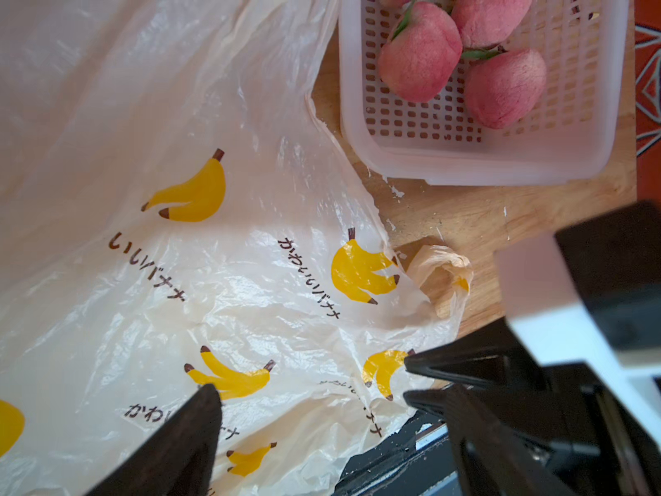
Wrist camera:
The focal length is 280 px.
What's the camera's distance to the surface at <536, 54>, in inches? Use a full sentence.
The distance between the camera and the surface at <536, 54> comes out to 9.8 inches.

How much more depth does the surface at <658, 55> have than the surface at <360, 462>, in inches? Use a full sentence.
The additional distance from the camera to the surface at <658, 55>, beyond the surface at <360, 462>, is 5.0 inches.

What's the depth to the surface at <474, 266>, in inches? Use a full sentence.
The surface at <474, 266> has a depth from the camera of 13.7 inches.

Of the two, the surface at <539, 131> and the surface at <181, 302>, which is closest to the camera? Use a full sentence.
Between the surface at <539, 131> and the surface at <181, 302>, the one that comes first in depth is the surface at <181, 302>.

